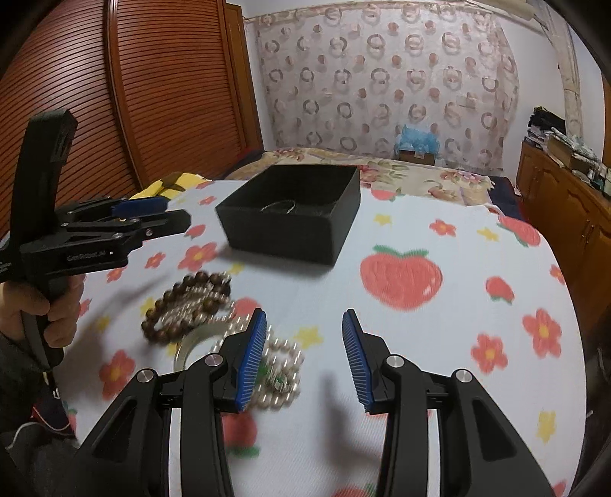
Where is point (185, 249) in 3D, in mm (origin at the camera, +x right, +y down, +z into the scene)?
(-160, -12, 288)

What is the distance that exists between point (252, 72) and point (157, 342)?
246.7 cm

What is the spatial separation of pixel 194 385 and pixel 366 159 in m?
1.408

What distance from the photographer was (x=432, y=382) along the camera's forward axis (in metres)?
0.066

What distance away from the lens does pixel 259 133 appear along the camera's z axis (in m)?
2.114

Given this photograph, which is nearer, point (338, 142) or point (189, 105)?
point (189, 105)

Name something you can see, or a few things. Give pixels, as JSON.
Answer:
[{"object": "plain pale bangle", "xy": [190, 343]}]

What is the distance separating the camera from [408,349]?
0.491ft

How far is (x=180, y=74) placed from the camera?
0.733 metres

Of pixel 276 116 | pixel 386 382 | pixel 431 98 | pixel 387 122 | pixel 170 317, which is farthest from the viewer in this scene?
pixel 276 116

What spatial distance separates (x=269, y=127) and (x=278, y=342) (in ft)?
8.060

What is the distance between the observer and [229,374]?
0.073 metres

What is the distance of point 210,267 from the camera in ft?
0.825

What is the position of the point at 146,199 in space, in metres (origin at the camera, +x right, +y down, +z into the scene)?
(-0.156, -0.058, 0.189)

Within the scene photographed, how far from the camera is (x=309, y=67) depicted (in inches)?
62.50

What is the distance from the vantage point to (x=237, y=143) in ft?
4.091

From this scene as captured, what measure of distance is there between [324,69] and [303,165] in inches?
78.10

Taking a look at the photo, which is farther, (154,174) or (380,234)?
(154,174)
